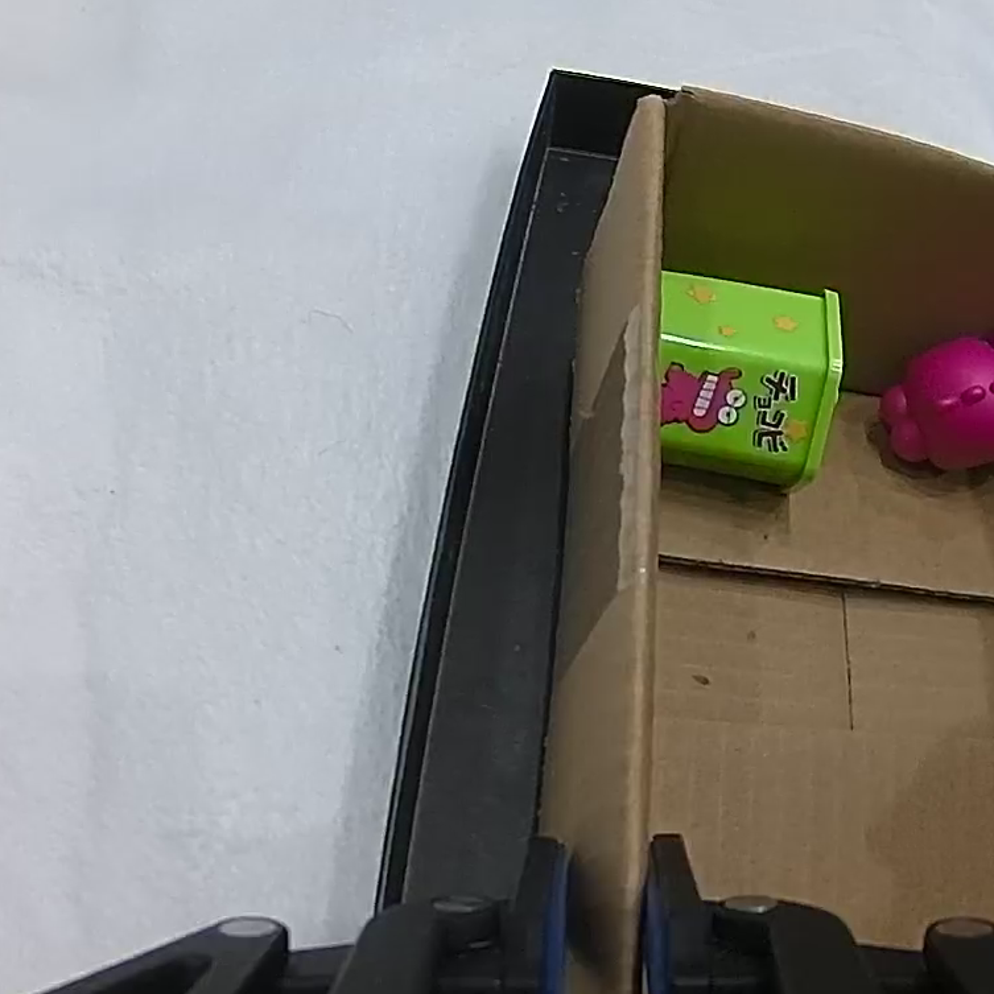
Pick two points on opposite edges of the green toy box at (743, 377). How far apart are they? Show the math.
Real size ≈ 5.1 cm
Edges: (731, 477), (756, 285)
Size in the image = √((756 − 731)² + (477 − 285)²) = 194 px
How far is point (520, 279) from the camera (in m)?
0.310
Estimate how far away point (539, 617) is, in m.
0.266
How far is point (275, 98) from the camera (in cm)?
33.6
